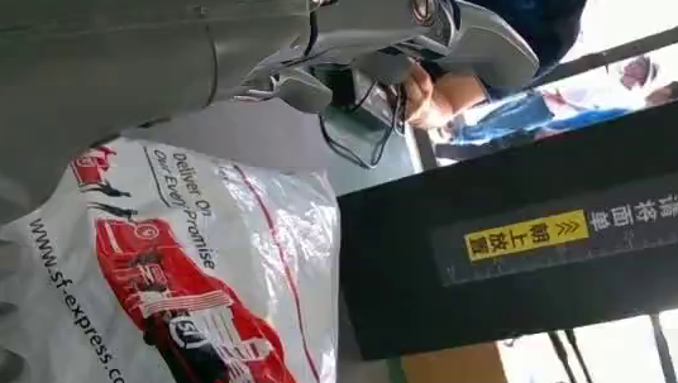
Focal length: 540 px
<question>depth from camera for point (607, 269)</question>
<answer>It's about 373mm away.</answer>
<question>What is the depth value of point (645, 287)?</question>
<answer>Depth: 361mm.</answer>
<question>Depth of point (464, 238) from the viewer?</question>
<answer>422mm.</answer>
<question>How far does point (486, 242) lie from the point of view of this shot?</question>
<answer>Looks like 414mm.</answer>
<question>Point (606, 166) further away than point (410, 226)? True or false?</question>
<answer>False.</answer>
